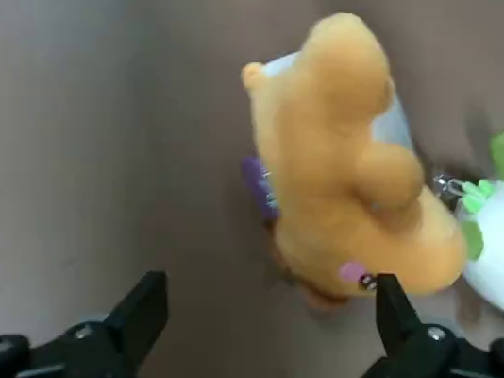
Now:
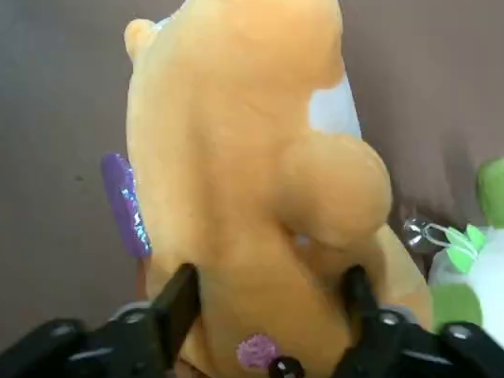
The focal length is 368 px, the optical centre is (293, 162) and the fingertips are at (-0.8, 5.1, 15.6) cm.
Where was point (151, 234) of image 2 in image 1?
[280, 207]
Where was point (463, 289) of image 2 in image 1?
[472, 224]
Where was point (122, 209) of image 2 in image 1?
[258, 192]
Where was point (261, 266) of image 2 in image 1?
[348, 222]
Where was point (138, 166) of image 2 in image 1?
[268, 166]
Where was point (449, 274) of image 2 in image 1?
[465, 215]
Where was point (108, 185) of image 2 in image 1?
[246, 177]
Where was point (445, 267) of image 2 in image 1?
[463, 210]
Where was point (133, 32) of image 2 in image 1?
[249, 73]
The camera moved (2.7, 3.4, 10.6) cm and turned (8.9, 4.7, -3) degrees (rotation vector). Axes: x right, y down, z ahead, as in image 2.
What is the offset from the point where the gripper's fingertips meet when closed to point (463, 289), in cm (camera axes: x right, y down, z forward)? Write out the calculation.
Same point in image 1: (472, 224)
Lens distortion: small
Corrected for the turn = (472, 224) rotated by (-8.9, -4.7, 3) degrees = (437, 290)
Shift in x = 437 − 463 = -26 px
Pixels from centre = 437 − 293 = 144 px
Depth = (focal length × move right − pixels from centre × move ahead) / shift = (368 × 2.7 − 144 × 10.6) / (-26) = (993.6 − 1526.4) / (-26) = -532.8 / (-26) = 20.5 cm
Right of the camera ≈ 9.7 cm
Down from the camera ≈ 7.2 cm
Offset = (right, down, depth) − fingertips = (9.7, 7.2, 20.5) − (-0.8, 5.1, 15.6) = (10.5, 2.1, 4.9) cm
Would closing now pinch that exact spot? no
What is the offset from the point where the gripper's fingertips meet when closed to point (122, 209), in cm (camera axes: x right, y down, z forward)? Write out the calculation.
Same point in image 1: (258, 192)
Lens distortion: small
Corrected for the turn = (258, 192) rotated by (-8.9, -4.7, 3) degrees = (223, 249)
Shift in x = 223 − 122 = 101 px
Pixels from centre = 223 − 293 = -70 px
Depth = (focal length × move right − pixels from centre × move ahead) / shift = (368 × 2.7 − (-70) × 10.6) / 101 = (993.6 − (-742)) / 101 = 1735.6 / 101 = 17.2 cm
Right of the camera = (x − centre x) × depth / focal length = (122 − 293) × 17.2 / 368 = -8.0 cm
Down from the camera = (y − centre y) × depth / focal length = (209 − 162) × 17.2 / 368 = 2.2 cm
Offset = (right, down, depth) − fingertips = (-8.0, 2.2, 17.2) − (-0.8, 5.1, 15.6) = (-7.2, -2.9, 1.6) cm
Would closing now pinch that exact spot? no
